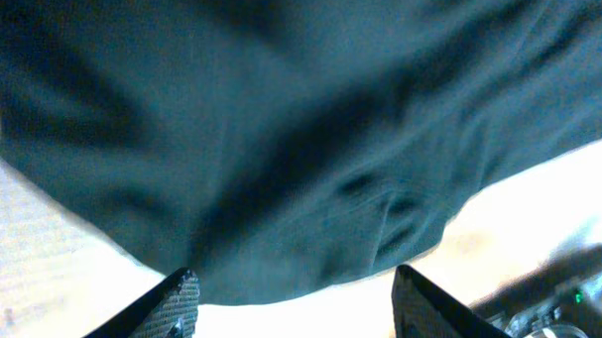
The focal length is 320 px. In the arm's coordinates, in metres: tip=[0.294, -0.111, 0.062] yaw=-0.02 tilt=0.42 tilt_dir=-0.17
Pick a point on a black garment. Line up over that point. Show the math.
Black garment: pixel (269, 129)
Going straight down, the gripper lands at: (224, 168)
Offset right in the image: about 0.024 m
Offset up in the image: about 0.016 m
Image right, in the arm's axes = (cos(yaw), sin(yaw)) = (cos(-0.02), sin(-0.02)) = (1.000, -0.020)
Image up, in the arm's axes = (-sin(yaw), cos(yaw)) = (0.020, 1.000)
Move = offset right * image right + offset up * image up = 0.024 * (1.000, -0.020) + 0.016 * (0.020, 1.000) = (0.024, 0.016) m
Goal = tip + move = (0.294, -0.111) + (0.024, 0.016) = (0.318, -0.095) m
Distance to move = sqrt(0.024^2 + 0.016^2) = 0.029 m
Lined up before the move (within 0.02 m)? 0.029 >= 0.02, so no
